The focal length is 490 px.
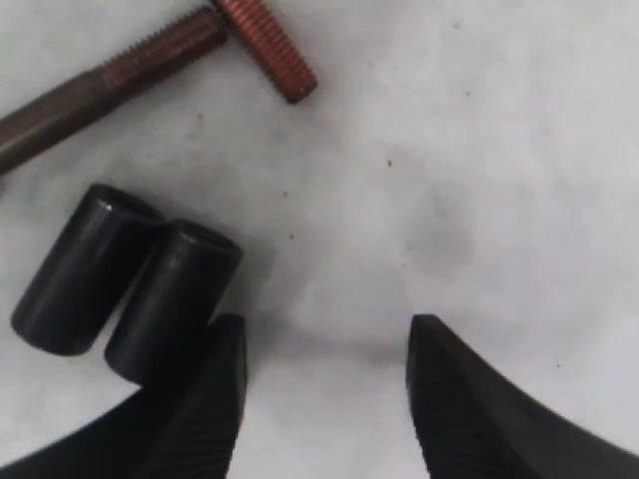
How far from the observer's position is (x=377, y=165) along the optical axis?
124 millimetres

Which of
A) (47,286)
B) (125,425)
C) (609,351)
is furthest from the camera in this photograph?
(609,351)

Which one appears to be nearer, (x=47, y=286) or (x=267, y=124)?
(x=47, y=286)

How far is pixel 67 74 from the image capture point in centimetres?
11.2

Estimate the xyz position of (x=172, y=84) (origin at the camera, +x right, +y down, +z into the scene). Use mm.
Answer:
(-34, -31, 114)

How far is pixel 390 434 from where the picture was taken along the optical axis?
0.14 metres

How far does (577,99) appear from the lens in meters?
0.13

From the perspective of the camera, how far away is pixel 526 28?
0.12m

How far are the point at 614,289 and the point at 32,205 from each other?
0.498 feet

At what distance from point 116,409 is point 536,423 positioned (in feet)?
0.21

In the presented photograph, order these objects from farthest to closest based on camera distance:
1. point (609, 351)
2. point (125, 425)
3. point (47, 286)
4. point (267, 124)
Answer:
point (609, 351) → point (267, 124) → point (47, 286) → point (125, 425)

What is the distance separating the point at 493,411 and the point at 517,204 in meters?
0.07

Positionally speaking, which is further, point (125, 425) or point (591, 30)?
point (591, 30)

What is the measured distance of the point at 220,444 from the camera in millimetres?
107

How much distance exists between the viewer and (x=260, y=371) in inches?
5.05

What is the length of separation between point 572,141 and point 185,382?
4.35 inches

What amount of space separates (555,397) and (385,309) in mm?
57

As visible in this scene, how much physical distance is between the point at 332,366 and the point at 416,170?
0.06 m

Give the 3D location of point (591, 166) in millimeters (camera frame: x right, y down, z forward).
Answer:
(72, -14, 131)

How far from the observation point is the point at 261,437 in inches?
5.17

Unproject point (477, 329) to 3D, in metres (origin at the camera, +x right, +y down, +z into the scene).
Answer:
(0.043, 0.030, 0.135)

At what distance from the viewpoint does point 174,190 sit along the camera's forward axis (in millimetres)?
118
